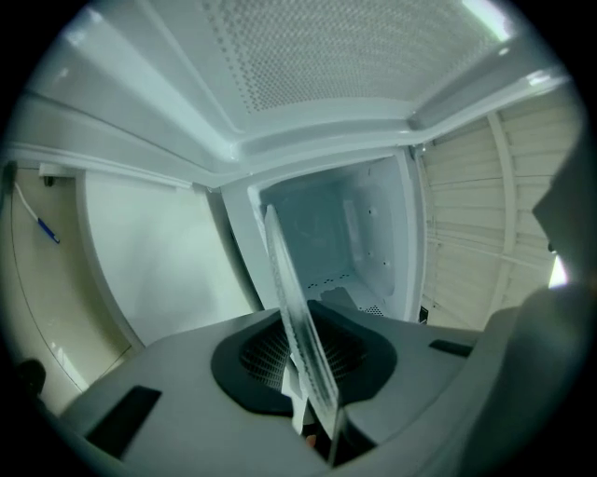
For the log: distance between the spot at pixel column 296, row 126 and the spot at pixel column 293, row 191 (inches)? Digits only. 12.2
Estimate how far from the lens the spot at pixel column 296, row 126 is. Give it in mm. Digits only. 80
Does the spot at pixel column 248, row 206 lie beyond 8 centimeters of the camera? Yes
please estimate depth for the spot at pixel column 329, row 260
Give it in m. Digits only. 0.462
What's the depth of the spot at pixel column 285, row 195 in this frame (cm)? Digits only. 38.7
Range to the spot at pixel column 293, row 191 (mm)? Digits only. 385
